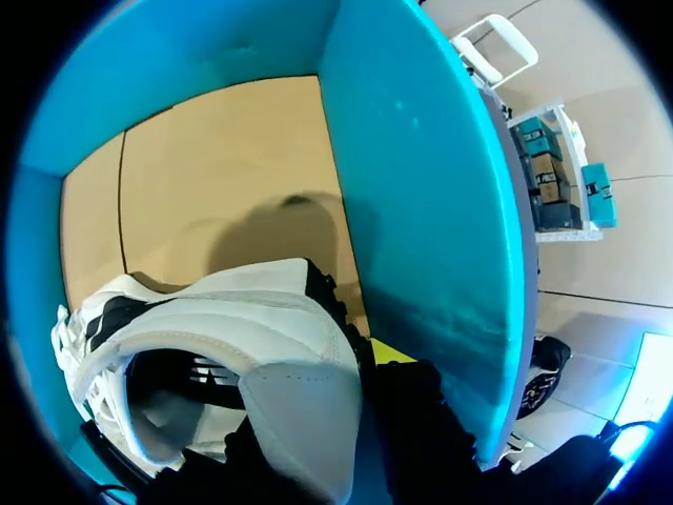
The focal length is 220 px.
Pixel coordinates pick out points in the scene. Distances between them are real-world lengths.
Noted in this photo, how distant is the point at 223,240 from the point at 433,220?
144mm

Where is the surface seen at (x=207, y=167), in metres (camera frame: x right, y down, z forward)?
(-0.115, -0.073, 0.139)

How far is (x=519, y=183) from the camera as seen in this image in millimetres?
261

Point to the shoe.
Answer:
(262, 316)

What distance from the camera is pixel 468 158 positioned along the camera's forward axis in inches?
2.16

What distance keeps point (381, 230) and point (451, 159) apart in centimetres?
6.7

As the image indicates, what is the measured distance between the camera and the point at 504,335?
0.181 ft

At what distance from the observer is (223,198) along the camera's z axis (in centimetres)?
14.5

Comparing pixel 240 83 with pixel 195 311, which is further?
pixel 240 83

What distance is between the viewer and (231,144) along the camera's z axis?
0.470 feet

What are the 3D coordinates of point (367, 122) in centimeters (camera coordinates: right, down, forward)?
(0.9, -7.5, 10.5)

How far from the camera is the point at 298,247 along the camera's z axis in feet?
0.53

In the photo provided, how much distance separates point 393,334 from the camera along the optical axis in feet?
0.46

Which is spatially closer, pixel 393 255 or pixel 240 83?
pixel 393 255

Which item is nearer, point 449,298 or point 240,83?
point 449,298

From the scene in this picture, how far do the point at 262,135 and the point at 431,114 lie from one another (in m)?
0.14

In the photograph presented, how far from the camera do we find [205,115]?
132 millimetres

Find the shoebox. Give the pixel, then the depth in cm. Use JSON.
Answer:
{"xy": [421, 190], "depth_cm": 8.2}

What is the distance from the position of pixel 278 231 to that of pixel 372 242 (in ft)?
0.23
